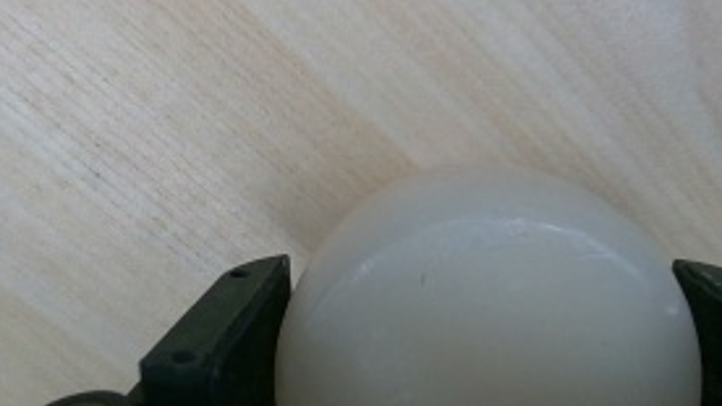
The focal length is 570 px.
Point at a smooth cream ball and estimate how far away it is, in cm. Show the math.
Location: (487, 383)
Edges: (278, 370), (699, 370)
Span in pixels = 699 - 278 = 421 px
True span ≈ 5.8 cm
Depth = focal length × true span / span in pixels = 570 × 5.8 / 421 = 7.9 cm
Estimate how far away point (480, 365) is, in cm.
7.2
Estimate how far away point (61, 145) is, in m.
0.12
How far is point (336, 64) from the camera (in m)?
0.12
